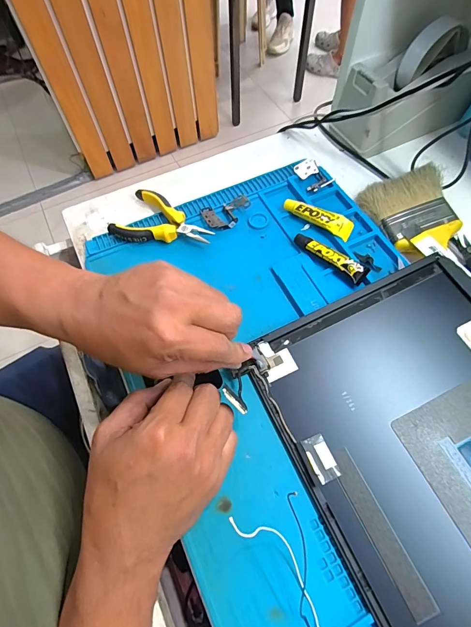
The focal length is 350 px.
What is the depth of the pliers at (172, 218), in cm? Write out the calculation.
Edge pixels: (107, 229), (214, 233)
True span across the view ~ 12.7 cm
Apparent span = sqrt((214 - 107)**2 + (233 - 229)**2) = 107 px
Distance = focal length * true span / apparent span = 350 * 12.7 / 107 = 41.5 cm
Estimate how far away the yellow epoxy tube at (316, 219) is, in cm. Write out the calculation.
Edge pixels: (286, 199), (351, 233)
True span across the view ~ 8.5 cm
Apparent span = sqrt((351 - 286)**2 + (233 - 199)**2) = 73 px
Distance = focal length * true span / apparent span = 350 * 8.5 / 73 = 40.8 cm
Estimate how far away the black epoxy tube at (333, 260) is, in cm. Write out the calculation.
Edge pixels: (297, 234), (364, 278)
True span across the view ~ 8.8 cm
Apparent span = sqrt((364 - 297)**2 + (278 - 234)**2) = 80 px
Distance = focal length * true span / apparent span = 350 * 8.8 / 80 = 38.5 cm
